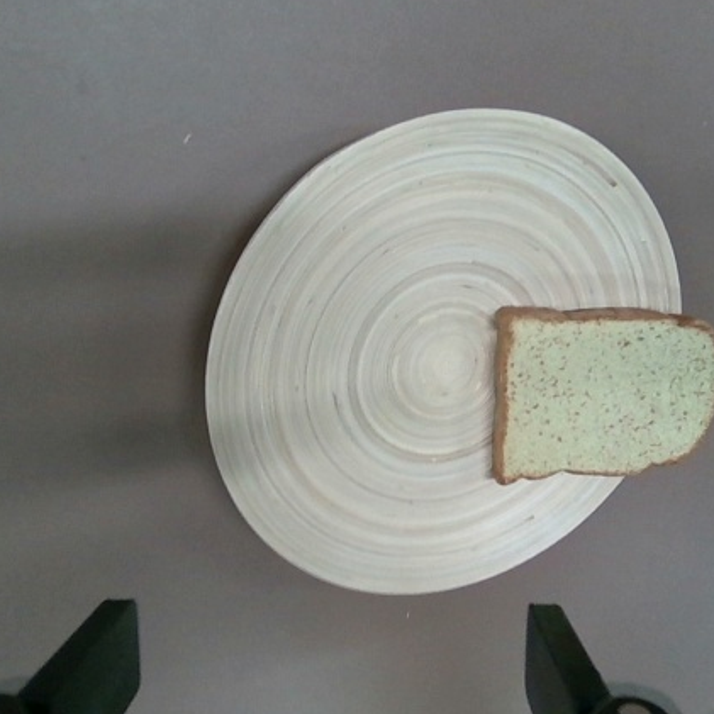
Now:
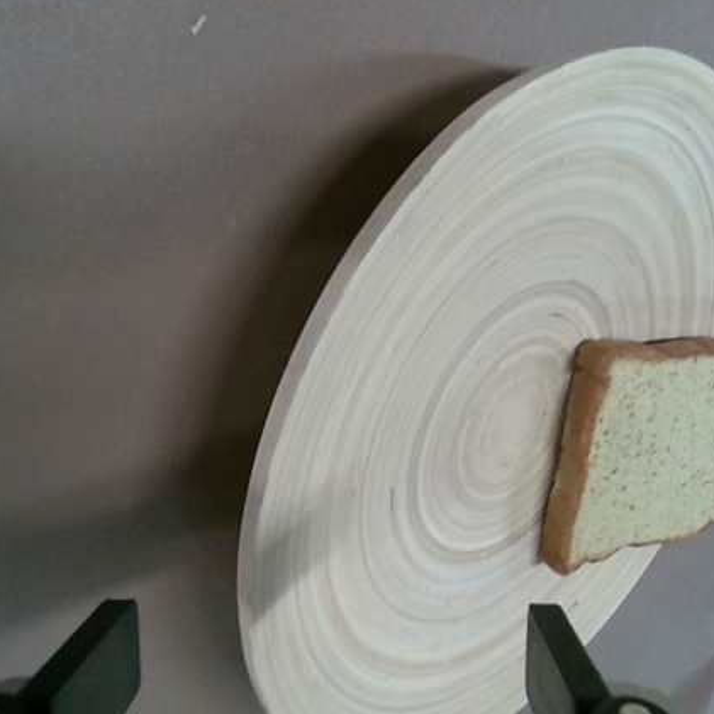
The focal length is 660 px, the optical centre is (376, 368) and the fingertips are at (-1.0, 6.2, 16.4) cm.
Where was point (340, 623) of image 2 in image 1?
[300, 476]
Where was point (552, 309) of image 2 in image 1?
[461, 282]
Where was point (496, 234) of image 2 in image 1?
[381, 232]
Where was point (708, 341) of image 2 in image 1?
[625, 310]
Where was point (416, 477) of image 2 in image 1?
[356, 390]
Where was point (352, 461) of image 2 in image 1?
[290, 370]
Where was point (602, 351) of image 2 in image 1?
[510, 313]
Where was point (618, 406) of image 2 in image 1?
[526, 355]
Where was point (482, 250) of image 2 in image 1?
[371, 241]
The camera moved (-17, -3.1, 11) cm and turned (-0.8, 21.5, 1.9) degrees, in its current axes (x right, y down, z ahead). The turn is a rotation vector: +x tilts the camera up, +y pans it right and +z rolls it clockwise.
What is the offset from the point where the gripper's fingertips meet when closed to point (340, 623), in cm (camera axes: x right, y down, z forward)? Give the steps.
In image 1: (300, 476)
Lens distortion: small
Without the rotation = (300, 476) rotated by (0.8, -21.5, -1.9) degrees = (29, 487)
Disparity in x = 29 - 340 = -311 px
Pixels from centre = 29 - 376 = -347 px
Depth = (focal length · move right - pixels from centre · move ahead) / disparity = (660 · (-17) - (-347) · 11) / (-311) = (-11220 - (-3817)) / (-311) = -7403 / (-311) = 23.8 cm
Right of the camera = (x - centre x) · depth / focal length = (340 - 376) · 23.8 / 660 = -1.3 cm
Down from the camera = (y - centre y) · depth / focal length = (623 - 368) · 23.8 / 660 = 9.2 cm
Offset = (right, down, depth) - fingertips = (-1.3, 9.2, 23.8) - (-1.0, 6.2, 16.4) = (-0.3, 3.0, 7.4) cm
Would the fingertips close on that exact spot? no
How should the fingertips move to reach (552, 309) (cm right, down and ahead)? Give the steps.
In image 1: (461, 282)
Lens distortion: small
Without the rotation = (461, 282) rotated by (0.8, -21.5, -1.9) degrees = (206, 272)
Disparity in x = 206 - 552 = -346 px
Pixels from centre = 206 - 376 = -170 px
Depth = (focal length · move right - pixels from centre · move ahead) / disparity = (660 · (-17) - (-170) · 11) / (-346) = (-11220 - (-1870)) / (-346) = -9350 / (-346) = 27.0 cm
Right of the camera = (x - centre x) · depth / focal length = (552 - 376) · 27.0 / 660 = 7.2 cm
Down from the camera = (y - centre y) · depth / focal length = (309 - 368) · 27.0 / 660 = -2.4 cm
Offset = (right, down, depth) - fingertips = (7.2, -2.4, 27.0) - (-1.0, 6.2, 16.4) = (8.2, -8.6, 10.6) cm
Would the fingertips close on that exact spot? no
